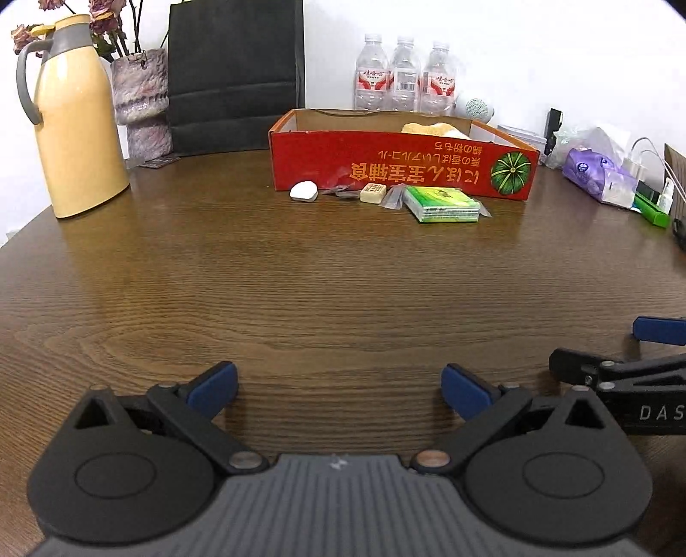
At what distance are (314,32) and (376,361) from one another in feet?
2.124

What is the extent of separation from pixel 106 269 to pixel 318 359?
221 mm

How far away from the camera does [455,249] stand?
0.865 ft

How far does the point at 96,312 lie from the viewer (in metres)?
0.193

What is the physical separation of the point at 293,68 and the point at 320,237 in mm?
380

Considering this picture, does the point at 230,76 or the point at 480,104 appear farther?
the point at 480,104

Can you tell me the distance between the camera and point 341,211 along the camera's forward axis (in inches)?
12.43

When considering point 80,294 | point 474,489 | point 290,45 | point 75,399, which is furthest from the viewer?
point 290,45

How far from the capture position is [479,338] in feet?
0.599

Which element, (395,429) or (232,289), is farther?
(232,289)

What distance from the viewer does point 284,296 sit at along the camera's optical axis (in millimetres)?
212

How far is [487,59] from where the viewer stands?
50.8 cm

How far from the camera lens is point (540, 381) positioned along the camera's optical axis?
15.2cm

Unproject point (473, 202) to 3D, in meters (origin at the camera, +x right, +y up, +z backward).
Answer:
(0.134, 0.087, -0.297)

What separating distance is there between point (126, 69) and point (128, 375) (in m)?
0.610

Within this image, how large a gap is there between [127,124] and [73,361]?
1.846 feet

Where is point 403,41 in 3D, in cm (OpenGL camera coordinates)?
(12.1, 48.0, -48.1)

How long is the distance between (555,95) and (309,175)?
66.3cm

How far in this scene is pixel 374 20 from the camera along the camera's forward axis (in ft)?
1.559

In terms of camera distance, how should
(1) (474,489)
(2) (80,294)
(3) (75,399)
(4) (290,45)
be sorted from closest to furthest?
(1) (474,489) < (3) (75,399) < (2) (80,294) < (4) (290,45)

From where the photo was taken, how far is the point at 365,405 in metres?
0.148

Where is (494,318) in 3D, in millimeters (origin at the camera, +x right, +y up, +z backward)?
(101, -20, -196)

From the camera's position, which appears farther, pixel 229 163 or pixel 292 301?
pixel 229 163
